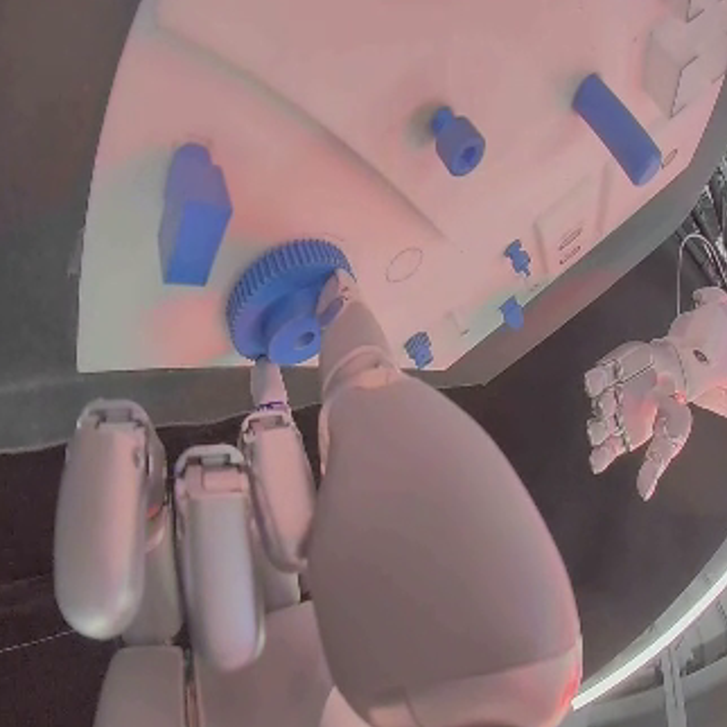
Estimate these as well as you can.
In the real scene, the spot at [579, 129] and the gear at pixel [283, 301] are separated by 0.150m, point to point.
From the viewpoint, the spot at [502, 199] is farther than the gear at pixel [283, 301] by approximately 0.027m.
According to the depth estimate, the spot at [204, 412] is 0.189m from the camera.
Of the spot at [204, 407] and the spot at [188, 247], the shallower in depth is the spot at [188, 247].
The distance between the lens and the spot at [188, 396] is 0.164m.
